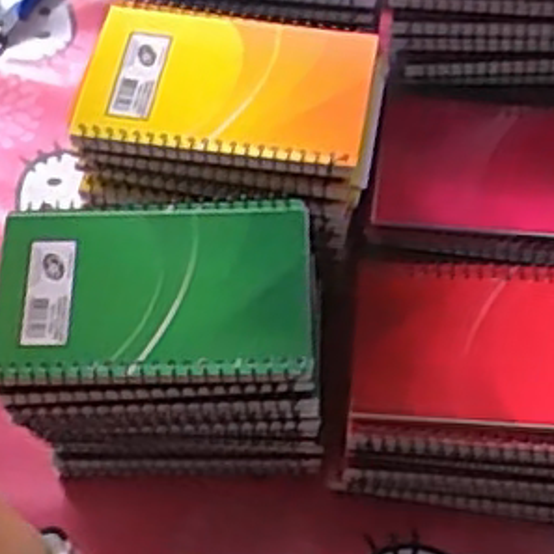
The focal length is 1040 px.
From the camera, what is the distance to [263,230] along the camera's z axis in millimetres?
445

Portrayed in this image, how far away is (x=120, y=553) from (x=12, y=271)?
0.483 ft

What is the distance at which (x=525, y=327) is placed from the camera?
1.560ft

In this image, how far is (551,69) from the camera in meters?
0.541

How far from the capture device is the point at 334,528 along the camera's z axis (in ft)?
1.609

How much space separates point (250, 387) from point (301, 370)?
0.072 feet

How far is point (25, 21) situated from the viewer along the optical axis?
676 mm

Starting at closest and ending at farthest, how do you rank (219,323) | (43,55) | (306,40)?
(219,323)
(306,40)
(43,55)

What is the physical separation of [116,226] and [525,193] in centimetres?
19.9

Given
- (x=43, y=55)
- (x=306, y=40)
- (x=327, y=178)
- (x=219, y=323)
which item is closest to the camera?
(x=219, y=323)

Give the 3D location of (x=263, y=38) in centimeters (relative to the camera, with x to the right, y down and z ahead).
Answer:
(-0.7, -11.7, 51.8)

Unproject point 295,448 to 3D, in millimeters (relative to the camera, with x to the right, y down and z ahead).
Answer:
(9, 80, 481)

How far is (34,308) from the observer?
1.402ft

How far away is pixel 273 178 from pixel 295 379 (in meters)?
0.103

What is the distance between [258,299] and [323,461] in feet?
0.369

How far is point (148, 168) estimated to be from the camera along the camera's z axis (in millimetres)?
483

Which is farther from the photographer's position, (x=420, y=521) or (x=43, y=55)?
(x=43, y=55)

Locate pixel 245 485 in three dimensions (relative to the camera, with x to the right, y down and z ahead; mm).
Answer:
(-16, 103, 506)

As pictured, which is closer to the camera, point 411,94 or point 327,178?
point 327,178

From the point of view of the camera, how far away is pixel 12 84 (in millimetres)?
652

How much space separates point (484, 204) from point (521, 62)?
0.083m

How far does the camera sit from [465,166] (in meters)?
0.527

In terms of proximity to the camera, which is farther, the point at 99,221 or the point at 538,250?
the point at 538,250
